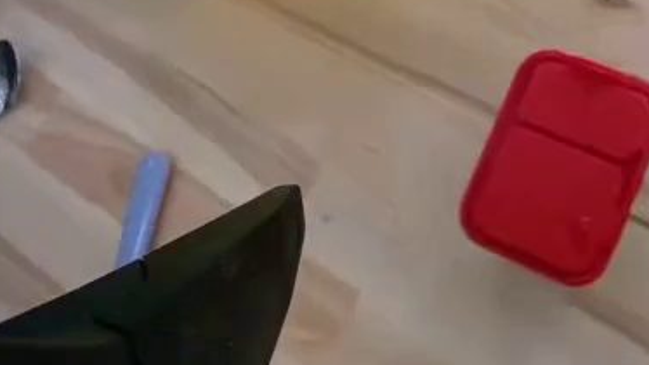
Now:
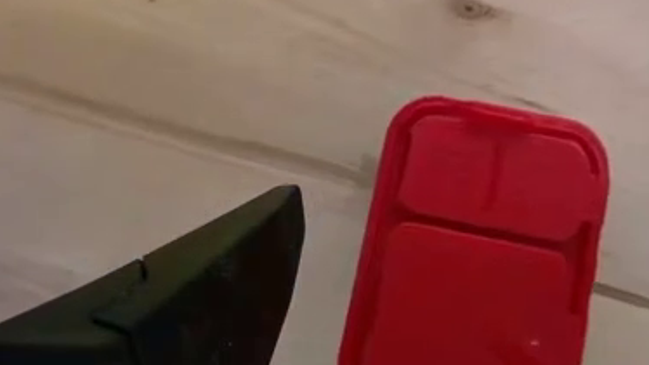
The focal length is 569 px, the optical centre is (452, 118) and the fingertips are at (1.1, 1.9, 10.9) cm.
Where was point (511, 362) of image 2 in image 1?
[569, 229]
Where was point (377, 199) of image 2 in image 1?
[503, 109]
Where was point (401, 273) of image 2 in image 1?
[510, 157]
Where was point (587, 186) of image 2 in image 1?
[646, 127]
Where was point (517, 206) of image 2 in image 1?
[594, 130]
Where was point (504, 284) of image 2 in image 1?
[575, 178]
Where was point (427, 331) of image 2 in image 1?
[519, 196]
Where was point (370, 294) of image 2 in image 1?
[489, 165]
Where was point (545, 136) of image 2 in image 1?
[625, 88]
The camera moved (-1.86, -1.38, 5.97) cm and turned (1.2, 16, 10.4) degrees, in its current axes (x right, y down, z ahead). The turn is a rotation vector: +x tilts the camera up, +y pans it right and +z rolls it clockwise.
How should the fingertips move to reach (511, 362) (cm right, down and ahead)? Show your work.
Match in image 1: (569, 229)
Lens distortion: small
With the camera's turn undone = (569, 229) rotated by (-1.2, -16, -10.4) degrees = (428, 231)
Parallax in y = 231 - 362 = -131 px
Pixels from centre = 231 - 118 = 113 px
Depth = (focal length * move down - pixels from centre * move ahead) / parallax = (569 * (-1.38) - 113 * 5.97) / (-131) = (-785.22 - 674.61) / (-131) = -1459.83 / (-131) = 11.1 cm
Right of the camera = (x - centre x) * depth / focal length = (511 - 452) * 11.1 / 569 = 1.2 cm
Down from the camera = (y - centre y) * depth / focal length = (362 - 118) * 11.1 / 569 = 4.8 cm
Offset = (right, down, depth) - fingertips = (1.2, 4.8, 11.1) - (1.1, 1.9, 10.9) = (0.1, 2.9, 0.2) cm
Would the fingertips close on that exact spot? no
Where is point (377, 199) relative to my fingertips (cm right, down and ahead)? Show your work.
Match in image 1: (503, 109)
Lens distortion: small
With the camera's turn undone = (503, 109) rotated by (-1.2, -16, -10.4) degrees = (342, 126)
Parallax in y = 126 - 199 = -73 px
Pixels from centre = 126 - 118 = 8 px
Depth = (focal length * move down - pixels from centre * move ahead) / parallax = (569 * (-1.38) - 8 * 5.97) / (-73) = (-785.22 - 47.76) / (-73) = -832.98 / (-73) = 11.4 cm
Right of the camera = (x - centre x) * depth / focal length = (377 - 452) * 11.4 / 569 = -1.5 cm
Down from the camera = (y - centre y) * depth / focal length = (199 - 118) * 11.4 / 569 = 1.6 cm
Offset = (right, down, depth) - fingertips = (-1.5, 1.6, 11.4) - (1.1, 1.9, 10.9) = (-2.6, -0.3, 0.5) cm
Would the fingertips close on that exact spot? maybe
